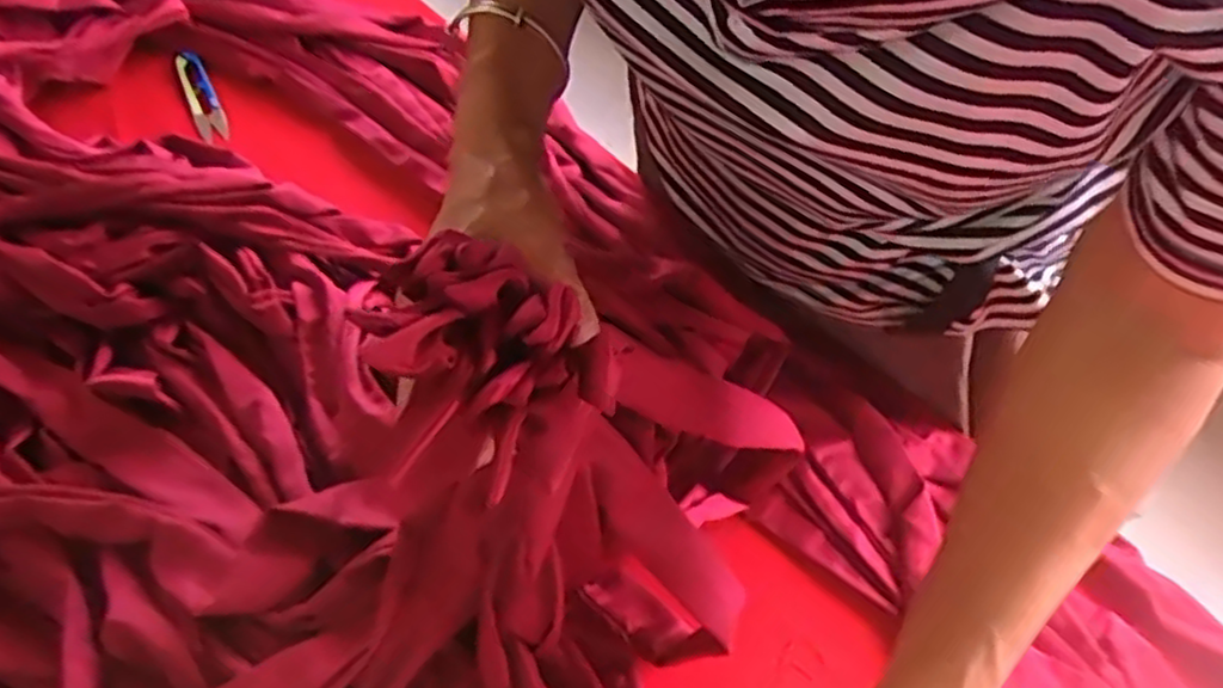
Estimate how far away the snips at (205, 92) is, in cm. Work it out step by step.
Edge pixels: (183, 51), (223, 139)
Actual span: about 7.9 cm
Apparent span = sqrt((223 - 183)^2 + (139 - 51)^2) = 97 px
Focal length: about 840 px
Depth = focal length * actual span / apparent span = 840 * 7.9 / 97 = 68.4 cm
